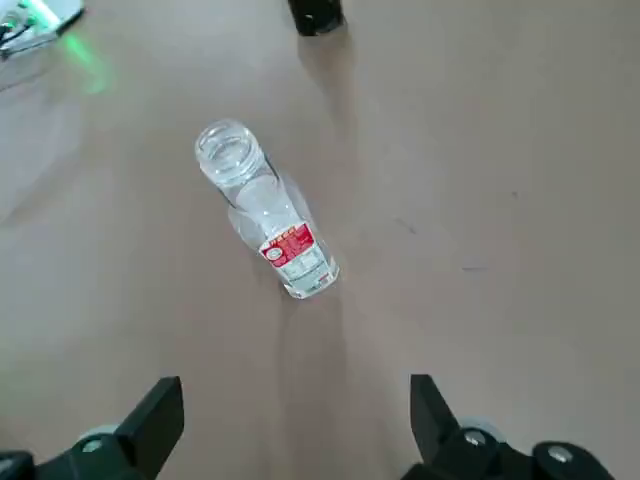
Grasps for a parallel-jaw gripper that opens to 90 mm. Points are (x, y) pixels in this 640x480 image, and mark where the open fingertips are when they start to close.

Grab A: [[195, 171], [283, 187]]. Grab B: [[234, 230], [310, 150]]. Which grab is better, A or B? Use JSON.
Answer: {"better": "A", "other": "slips"}

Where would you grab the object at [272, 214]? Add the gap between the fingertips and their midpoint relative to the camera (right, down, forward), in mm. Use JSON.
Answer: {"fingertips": [[205, 204], [284, 156]], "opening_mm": 64, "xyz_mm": [-52, -43, 268]}

